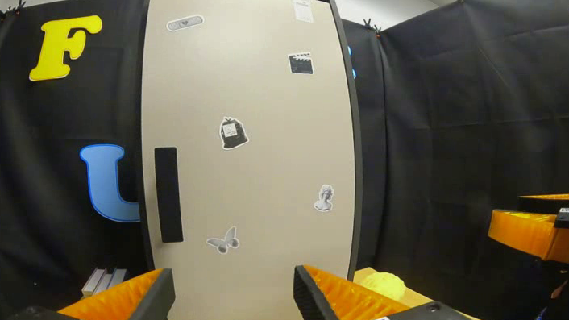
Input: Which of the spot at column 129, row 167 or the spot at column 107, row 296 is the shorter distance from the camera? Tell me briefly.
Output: Looks like the spot at column 107, row 296.
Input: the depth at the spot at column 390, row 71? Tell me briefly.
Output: Approximately 46.9 inches.
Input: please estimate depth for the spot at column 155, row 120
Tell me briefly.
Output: Around 14.0 inches.
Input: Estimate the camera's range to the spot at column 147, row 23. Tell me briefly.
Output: About 13.5 inches from the camera.
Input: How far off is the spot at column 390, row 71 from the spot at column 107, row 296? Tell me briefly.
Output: About 55.4 inches.
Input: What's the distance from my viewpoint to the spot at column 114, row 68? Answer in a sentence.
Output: I'd estimate 27.6 inches.
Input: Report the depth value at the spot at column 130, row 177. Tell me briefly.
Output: 28.5 inches, roughly.
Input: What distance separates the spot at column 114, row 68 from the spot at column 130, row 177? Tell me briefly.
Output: About 17.6 inches.
